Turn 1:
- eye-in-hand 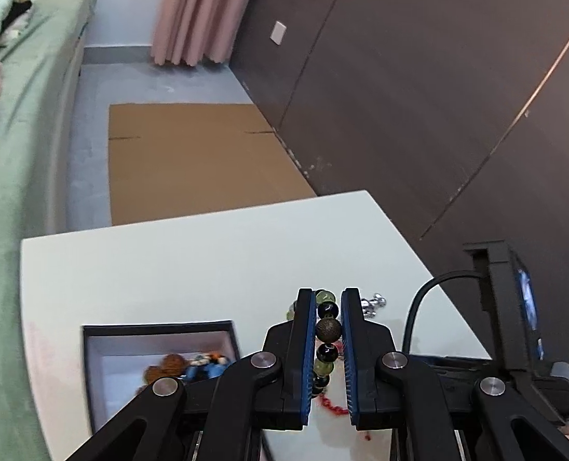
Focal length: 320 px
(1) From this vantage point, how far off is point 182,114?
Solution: 1212mm
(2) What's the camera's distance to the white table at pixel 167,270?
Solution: 280mm
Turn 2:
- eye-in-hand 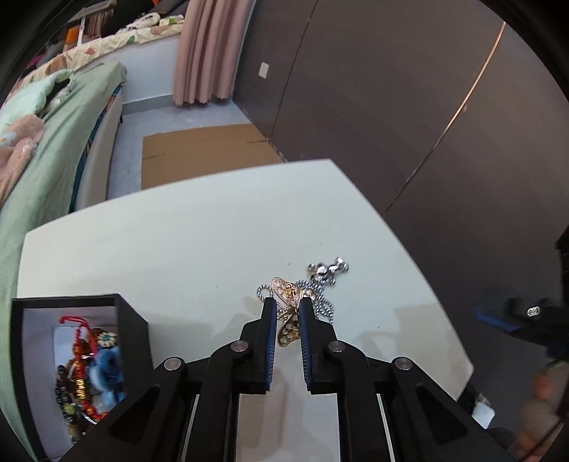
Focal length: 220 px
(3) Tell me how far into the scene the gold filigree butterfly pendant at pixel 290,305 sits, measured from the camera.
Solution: 135mm
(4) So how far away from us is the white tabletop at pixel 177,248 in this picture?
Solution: 174mm
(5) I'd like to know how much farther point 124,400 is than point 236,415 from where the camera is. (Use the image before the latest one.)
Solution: 131mm
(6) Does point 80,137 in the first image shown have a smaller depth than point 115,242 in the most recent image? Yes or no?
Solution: no
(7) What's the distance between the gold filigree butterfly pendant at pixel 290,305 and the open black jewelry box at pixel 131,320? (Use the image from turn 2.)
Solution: 100mm
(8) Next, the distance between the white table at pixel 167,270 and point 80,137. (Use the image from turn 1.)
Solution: 976mm
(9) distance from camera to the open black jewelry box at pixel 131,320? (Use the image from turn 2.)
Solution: 99mm
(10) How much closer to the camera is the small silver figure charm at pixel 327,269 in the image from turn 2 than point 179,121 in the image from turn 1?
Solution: 973mm
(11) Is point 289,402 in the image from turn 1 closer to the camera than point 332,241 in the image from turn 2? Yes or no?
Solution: yes
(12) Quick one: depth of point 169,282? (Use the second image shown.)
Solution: 156mm
